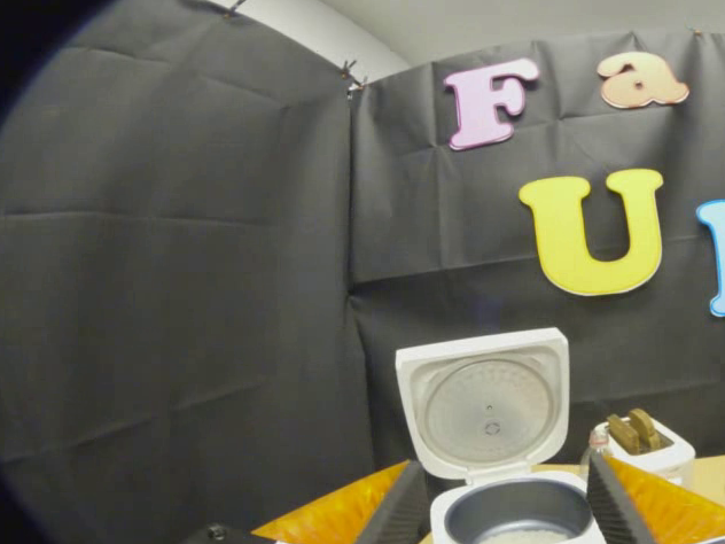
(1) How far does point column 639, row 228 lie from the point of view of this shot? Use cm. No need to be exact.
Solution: 65 centimetres
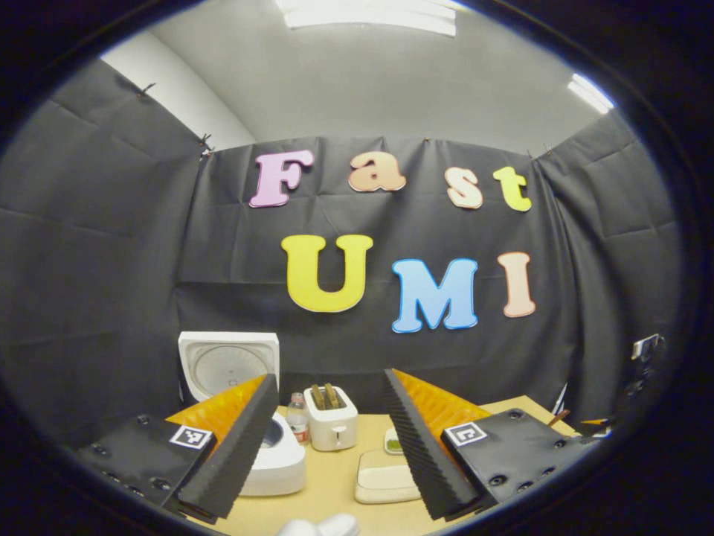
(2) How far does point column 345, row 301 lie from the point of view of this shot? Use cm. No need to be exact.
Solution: 89 centimetres
